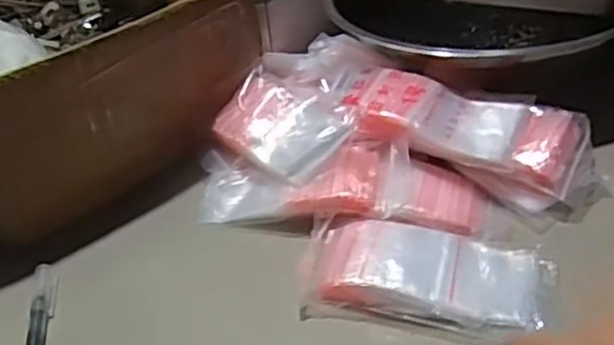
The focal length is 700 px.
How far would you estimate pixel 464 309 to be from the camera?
377 millimetres

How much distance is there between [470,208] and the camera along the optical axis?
44.8cm

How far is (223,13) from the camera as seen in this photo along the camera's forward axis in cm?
50.4

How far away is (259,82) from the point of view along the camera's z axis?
509mm

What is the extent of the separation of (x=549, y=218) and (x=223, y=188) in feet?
0.685

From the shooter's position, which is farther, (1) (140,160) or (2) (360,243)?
(1) (140,160)

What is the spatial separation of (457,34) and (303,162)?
25.7 centimetres

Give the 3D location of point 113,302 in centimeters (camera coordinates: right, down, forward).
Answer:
(-11.7, 7.9, 41.6)

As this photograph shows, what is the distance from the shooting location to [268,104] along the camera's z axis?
0.496m

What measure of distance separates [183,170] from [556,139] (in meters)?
0.257

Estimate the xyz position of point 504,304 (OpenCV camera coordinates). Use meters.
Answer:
(0.102, 0.068, 0.380)

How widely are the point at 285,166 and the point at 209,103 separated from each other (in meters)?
0.090

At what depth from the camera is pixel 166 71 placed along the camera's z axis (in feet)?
1.578

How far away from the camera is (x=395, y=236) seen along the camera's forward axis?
413 mm

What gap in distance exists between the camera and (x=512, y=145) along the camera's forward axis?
468mm

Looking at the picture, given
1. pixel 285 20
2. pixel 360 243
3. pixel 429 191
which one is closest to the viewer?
pixel 360 243

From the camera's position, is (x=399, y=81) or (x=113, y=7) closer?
(x=399, y=81)

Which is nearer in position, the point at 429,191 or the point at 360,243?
the point at 360,243

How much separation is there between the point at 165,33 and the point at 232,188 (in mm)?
116

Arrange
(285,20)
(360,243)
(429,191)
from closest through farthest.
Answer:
1. (360,243)
2. (429,191)
3. (285,20)

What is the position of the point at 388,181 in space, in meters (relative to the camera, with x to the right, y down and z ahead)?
(0.051, 0.006, 0.453)

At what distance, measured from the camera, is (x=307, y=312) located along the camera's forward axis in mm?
395

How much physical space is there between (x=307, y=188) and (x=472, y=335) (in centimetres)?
13.4
